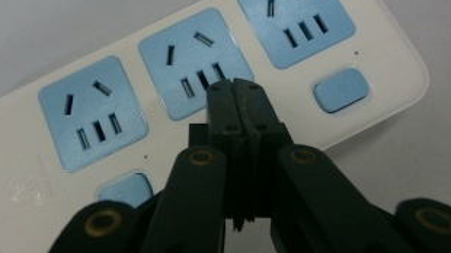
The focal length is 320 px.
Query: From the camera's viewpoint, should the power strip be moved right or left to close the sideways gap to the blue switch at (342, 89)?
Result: right
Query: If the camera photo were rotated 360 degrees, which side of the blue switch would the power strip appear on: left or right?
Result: left
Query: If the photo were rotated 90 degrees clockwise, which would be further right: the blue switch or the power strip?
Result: the blue switch
